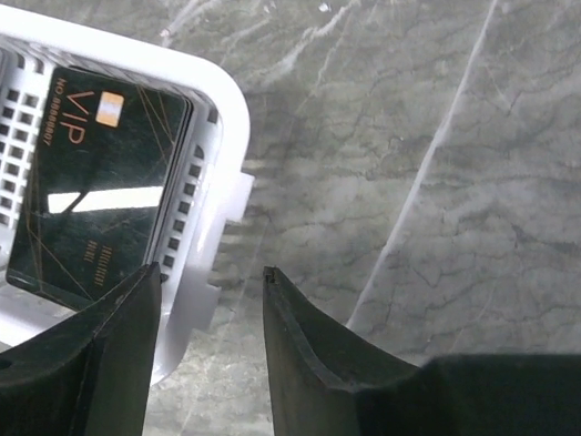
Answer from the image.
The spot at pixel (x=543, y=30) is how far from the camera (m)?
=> That's 0.167m.
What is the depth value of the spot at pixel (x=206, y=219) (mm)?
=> Close to 142mm.
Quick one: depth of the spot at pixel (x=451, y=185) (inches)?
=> Estimated at 6.8in.
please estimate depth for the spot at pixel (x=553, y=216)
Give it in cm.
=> 17.0cm.
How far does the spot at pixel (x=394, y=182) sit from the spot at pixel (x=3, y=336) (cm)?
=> ~14.5cm
